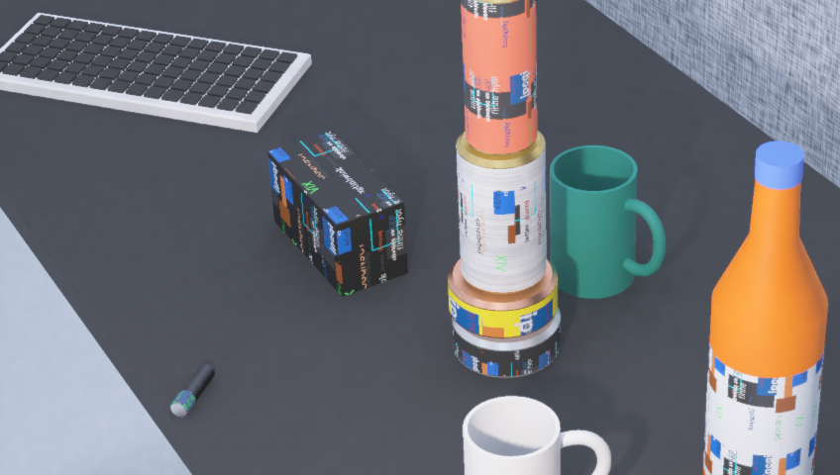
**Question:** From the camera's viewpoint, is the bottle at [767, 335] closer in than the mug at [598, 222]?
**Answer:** Yes.

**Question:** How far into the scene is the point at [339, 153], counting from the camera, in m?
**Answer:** About 1.7 meters.

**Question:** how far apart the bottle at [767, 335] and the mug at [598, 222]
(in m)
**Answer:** About 0.3 meters.

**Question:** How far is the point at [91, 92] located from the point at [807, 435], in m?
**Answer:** About 0.8 meters.

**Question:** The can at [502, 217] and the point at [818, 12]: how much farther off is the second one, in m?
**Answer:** About 0.5 meters.

